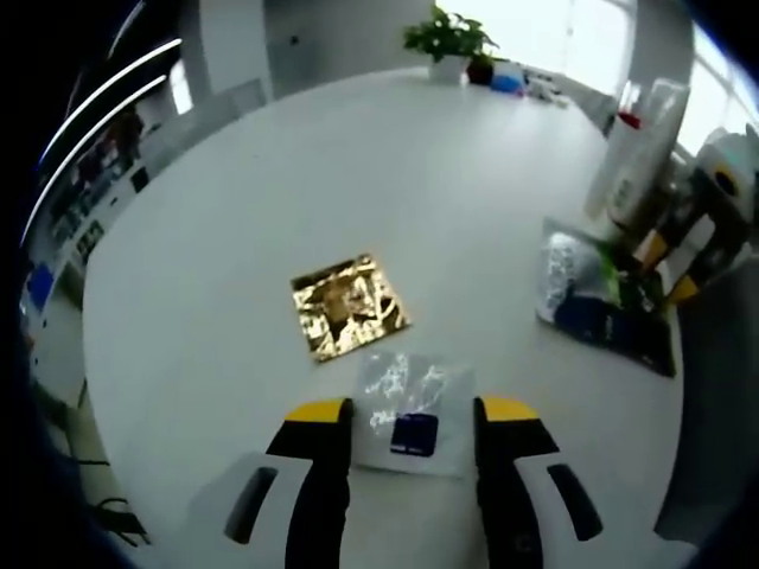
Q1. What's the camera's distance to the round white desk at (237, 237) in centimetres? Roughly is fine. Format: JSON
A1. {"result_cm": 20}

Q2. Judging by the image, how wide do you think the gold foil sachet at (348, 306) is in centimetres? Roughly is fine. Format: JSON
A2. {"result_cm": 6}

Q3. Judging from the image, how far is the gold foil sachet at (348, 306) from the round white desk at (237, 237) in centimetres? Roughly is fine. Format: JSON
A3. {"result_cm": 15}

